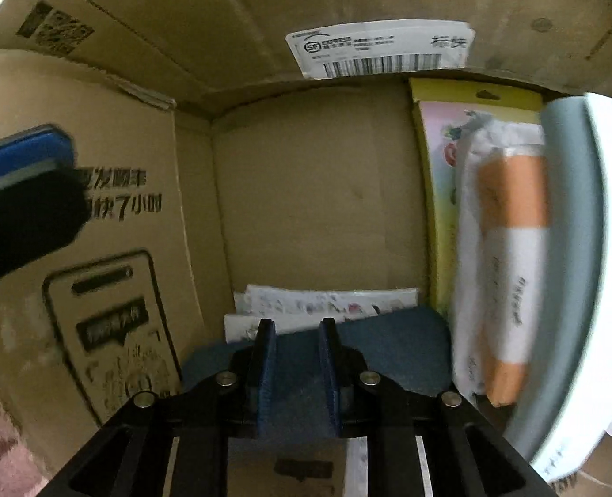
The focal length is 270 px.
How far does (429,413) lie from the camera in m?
0.059

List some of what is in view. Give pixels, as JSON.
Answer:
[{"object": "shipping label", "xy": [382, 50]}, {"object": "yellow-edged pack", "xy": [435, 169]}, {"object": "box", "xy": [315, 204]}]

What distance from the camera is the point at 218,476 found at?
3.7 cm

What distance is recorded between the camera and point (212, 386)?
69 mm

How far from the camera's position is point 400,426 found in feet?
0.165

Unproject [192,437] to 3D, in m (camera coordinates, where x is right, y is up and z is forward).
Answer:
(-0.025, -0.043, 0.046)

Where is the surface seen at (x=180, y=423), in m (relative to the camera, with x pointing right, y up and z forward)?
(-0.032, -0.046, 0.055)

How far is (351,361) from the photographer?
8.7cm

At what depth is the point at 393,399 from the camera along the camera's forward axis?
0.204 ft

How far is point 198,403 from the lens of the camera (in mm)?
61

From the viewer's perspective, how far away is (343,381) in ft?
0.237
